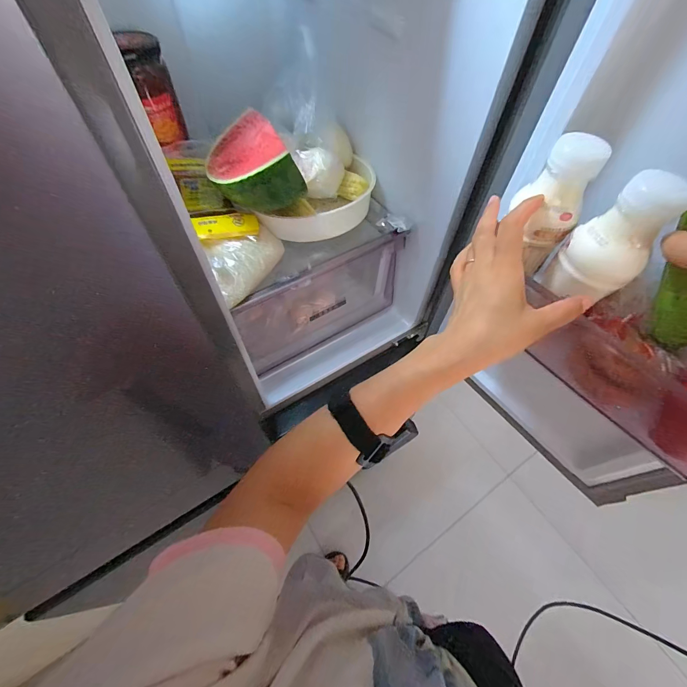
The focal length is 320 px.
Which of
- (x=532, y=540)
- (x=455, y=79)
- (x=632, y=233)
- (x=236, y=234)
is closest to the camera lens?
(x=632, y=233)

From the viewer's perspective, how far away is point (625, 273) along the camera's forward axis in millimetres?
261

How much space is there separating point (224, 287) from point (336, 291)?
274 mm

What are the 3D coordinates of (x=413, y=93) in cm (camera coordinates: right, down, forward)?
(9.1, -32.8, 42.7)

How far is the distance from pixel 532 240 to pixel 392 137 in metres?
0.308

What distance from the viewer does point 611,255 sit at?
256 mm

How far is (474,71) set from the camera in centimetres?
35.4

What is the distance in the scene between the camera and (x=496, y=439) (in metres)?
1.448

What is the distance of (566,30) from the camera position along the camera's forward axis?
0.925 ft

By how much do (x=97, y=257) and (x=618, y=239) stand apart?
1.154ft

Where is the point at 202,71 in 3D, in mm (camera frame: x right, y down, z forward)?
(-231, -445, 530)

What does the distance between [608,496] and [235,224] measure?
2.242 feet

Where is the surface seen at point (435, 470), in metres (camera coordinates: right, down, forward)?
(0.436, 0.600, 1.532)

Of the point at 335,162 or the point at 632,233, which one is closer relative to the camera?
the point at 632,233

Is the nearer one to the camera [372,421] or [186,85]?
[372,421]

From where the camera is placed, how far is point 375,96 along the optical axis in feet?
1.547

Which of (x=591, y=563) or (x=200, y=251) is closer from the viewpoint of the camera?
(x=200, y=251)

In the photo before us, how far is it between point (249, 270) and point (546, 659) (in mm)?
1690

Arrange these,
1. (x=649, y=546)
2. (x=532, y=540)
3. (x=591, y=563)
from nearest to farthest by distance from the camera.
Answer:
(x=649, y=546), (x=591, y=563), (x=532, y=540)

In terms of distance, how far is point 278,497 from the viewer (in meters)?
0.268

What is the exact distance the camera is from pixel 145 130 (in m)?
0.204

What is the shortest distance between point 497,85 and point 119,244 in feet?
1.295

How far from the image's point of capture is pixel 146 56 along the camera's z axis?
0.407 metres
